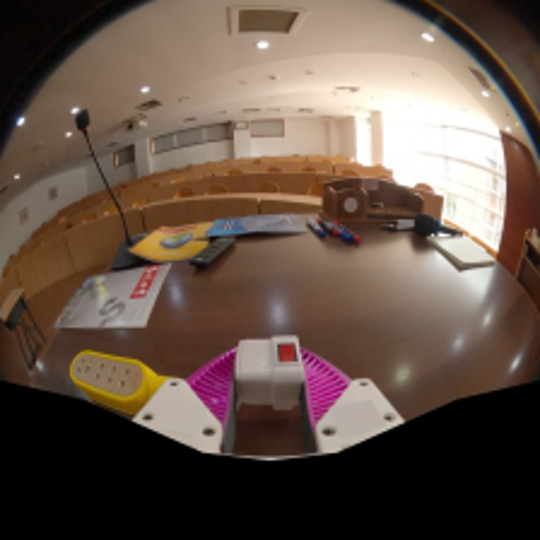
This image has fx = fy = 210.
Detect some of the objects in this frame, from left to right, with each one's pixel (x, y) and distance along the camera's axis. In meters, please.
1. black gooseneck microphone: [124, 261], 0.444 m
2. white magazine: [126, 297], 0.335 m
3. yellow envelope: [148, 249], 0.487 m
4. black remote control: [218, 247], 0.474 m
5. blue magazine: [254, 225], 0.623 m
6. marker pen: [317, 227], 0.574 m
7. wooden desk organizer: [343, 198], 0.616 m
8. black handheld microphone: [425, 225], 0.531 m

